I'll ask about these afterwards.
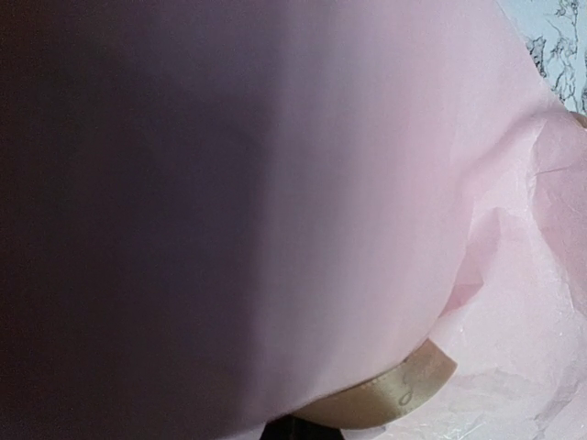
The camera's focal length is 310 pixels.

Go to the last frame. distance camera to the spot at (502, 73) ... 0.13 m
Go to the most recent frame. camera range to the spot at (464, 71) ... 0.13 m
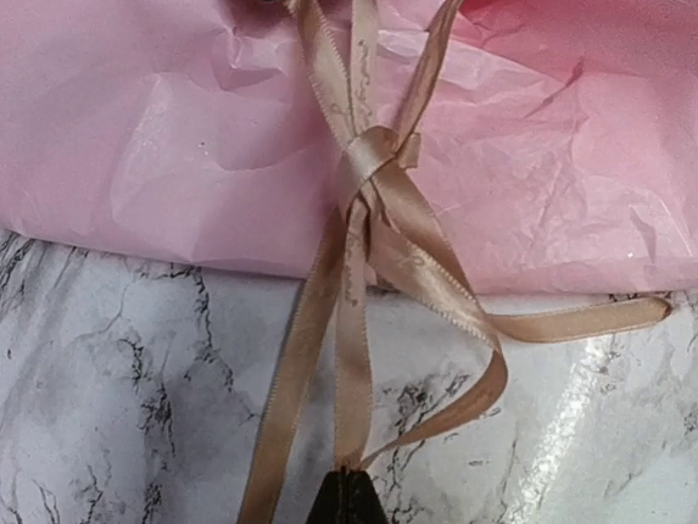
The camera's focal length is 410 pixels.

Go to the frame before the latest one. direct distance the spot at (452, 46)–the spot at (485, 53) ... 0.02 m
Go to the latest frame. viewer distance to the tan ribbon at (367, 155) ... 0.10 m
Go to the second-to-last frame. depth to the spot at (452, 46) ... 0.12 m
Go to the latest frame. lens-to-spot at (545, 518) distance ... 0.10 m
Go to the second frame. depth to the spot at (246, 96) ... 0.12 m
